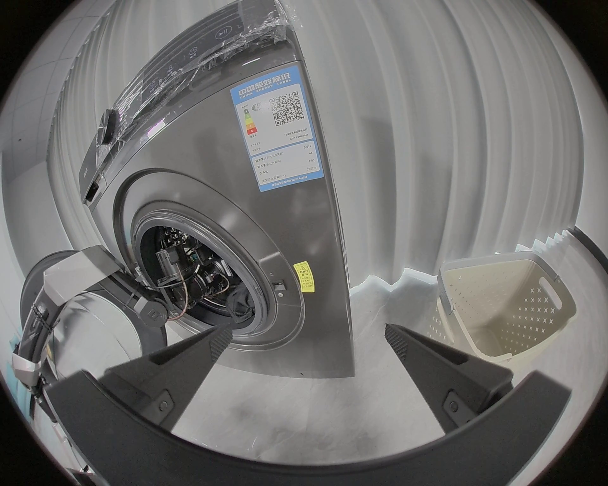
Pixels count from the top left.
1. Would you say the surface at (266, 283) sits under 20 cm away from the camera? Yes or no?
No.
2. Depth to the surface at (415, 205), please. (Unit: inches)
22.4 in.
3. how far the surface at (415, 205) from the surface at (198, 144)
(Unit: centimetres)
70.1 cm.
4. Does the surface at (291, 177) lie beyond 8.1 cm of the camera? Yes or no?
Yes.
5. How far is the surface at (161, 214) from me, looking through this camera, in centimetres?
20.1 cm.
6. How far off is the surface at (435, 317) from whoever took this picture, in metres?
0.325 m.
